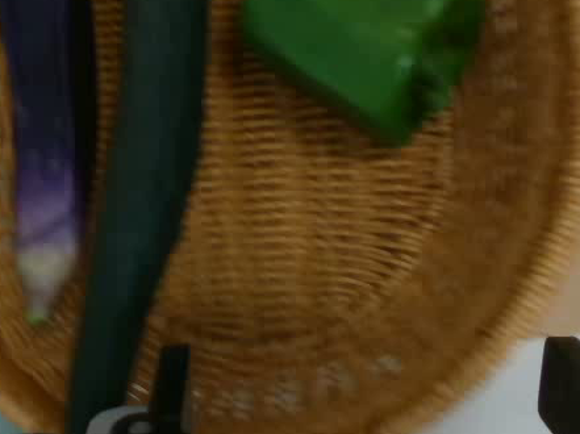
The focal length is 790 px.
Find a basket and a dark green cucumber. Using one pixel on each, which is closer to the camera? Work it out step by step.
Basket: at (354, 280), depth ≈ 32.7 cm
Dark green cucumber: at (155, 153), depth ≈ 29.5 cm
Compare the depths: 29.5 < 32.7
Closer: dark green cucumber
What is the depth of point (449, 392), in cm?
26.7
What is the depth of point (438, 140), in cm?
32.0
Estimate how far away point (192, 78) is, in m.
0.306
